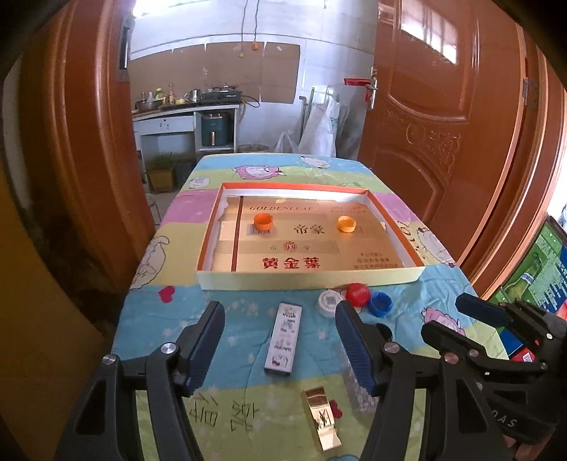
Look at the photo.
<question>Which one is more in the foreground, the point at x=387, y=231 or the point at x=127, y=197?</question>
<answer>The point at x=127, y=197</answer>
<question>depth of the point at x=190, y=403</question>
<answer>143 mm</answer>
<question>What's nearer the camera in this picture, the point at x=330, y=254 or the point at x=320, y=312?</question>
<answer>The point at x=320, y=312</answer>
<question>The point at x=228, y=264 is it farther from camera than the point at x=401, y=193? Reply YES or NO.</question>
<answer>NO</answer>
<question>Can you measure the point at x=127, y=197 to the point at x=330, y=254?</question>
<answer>293 mm</answer>
